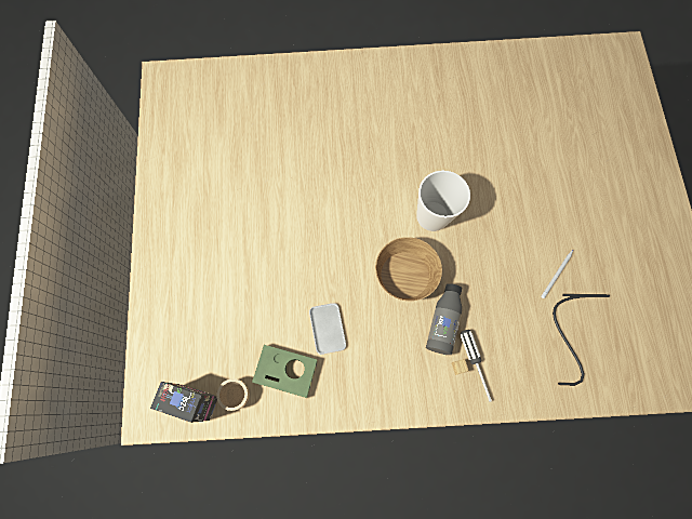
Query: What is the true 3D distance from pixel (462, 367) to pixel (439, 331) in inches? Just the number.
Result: 3
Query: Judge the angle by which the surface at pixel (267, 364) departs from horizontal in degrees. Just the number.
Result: 1
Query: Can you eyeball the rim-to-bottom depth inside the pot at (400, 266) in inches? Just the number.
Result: 2
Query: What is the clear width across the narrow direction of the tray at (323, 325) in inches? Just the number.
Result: 2
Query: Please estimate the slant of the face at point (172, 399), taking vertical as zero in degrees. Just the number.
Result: 90
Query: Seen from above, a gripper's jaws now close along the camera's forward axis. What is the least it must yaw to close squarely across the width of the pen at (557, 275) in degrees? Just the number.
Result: 54
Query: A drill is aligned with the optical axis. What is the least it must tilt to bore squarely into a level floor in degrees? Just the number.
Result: 17
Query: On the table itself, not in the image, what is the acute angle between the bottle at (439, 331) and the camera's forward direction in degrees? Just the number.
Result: 12
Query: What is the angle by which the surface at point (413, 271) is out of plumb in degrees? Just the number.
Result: 90
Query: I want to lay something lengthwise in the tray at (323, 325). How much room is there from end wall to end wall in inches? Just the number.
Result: 3
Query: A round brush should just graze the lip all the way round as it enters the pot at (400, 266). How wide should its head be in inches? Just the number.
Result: 5
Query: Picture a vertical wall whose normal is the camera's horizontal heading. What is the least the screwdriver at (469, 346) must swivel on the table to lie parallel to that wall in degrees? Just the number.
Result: 74
